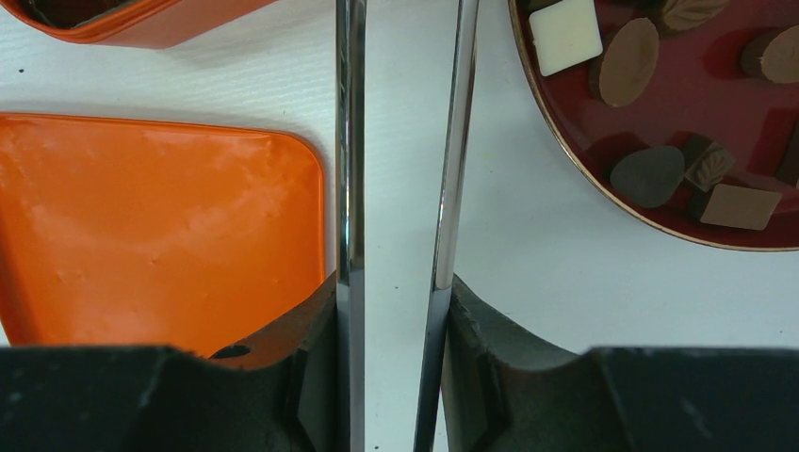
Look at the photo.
1. If the image is split into two equal columns numbered 0 and 1 from the left, which holds the orange box at (151,24), column 1 or column 0?
column 0
2. In a top-bottom mirrored copy of this photo, which side shows the plate at (703,99), left or right?
right
3. If the plate at (703,99) gets towed away from the middle of the image, which side goes first, right or left?
right
4. In the camera image, with column numbers increasing rightward, does the chocolate at (623,70) have a smaller or larger column number than the gripper?
larger
5. In the camera image, which one lacks the other on its left side: the orange lid at (162,228) or the chocolate at (623,70)?
the orange lid
6. If the orange box at (151,24) gets towed away from the middle of the image, which side goes last, right or left?
right
